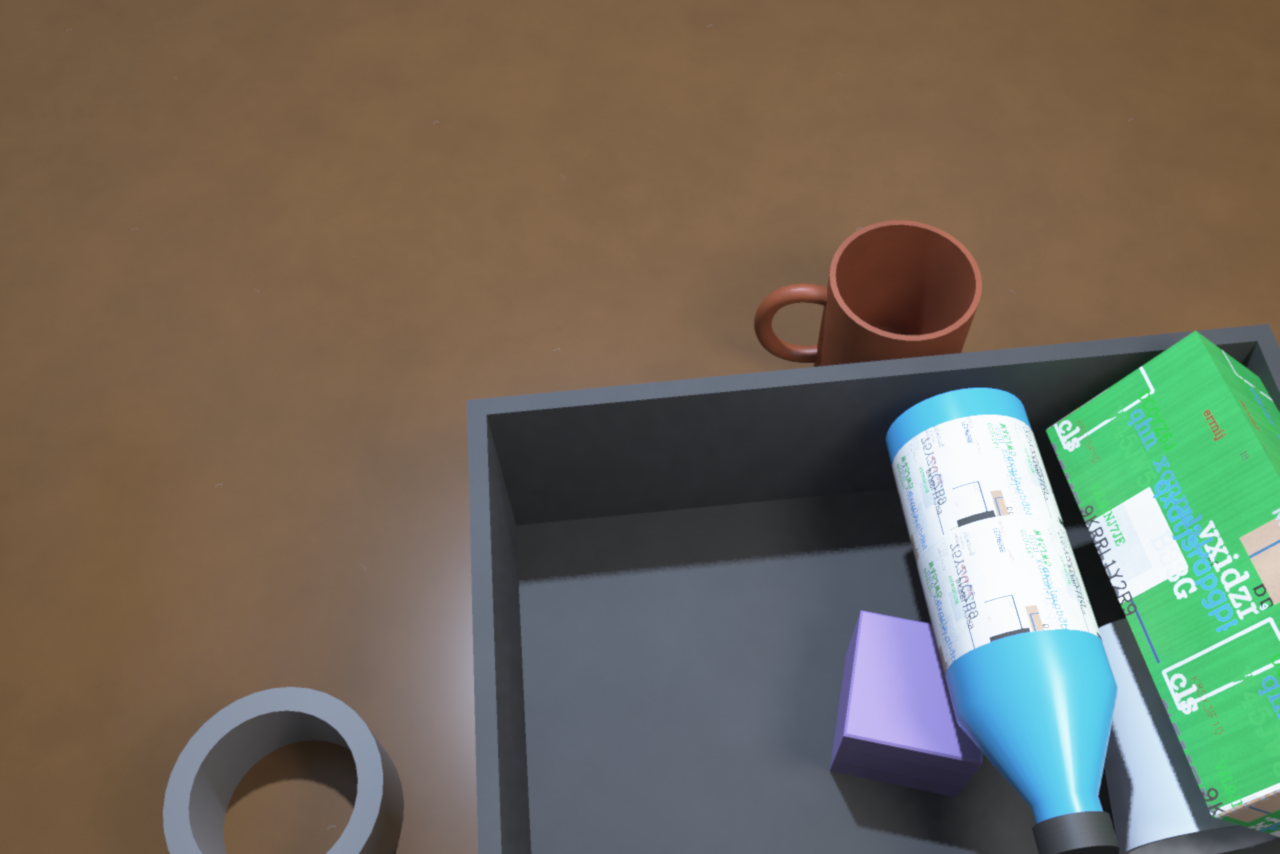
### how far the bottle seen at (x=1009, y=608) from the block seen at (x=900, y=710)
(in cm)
roughly 7.8 cm

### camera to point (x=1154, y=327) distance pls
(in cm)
roughly 71.6 cm

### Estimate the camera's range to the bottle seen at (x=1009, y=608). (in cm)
roughly 49.3 cm

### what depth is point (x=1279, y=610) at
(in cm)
roughly 46.7 cm

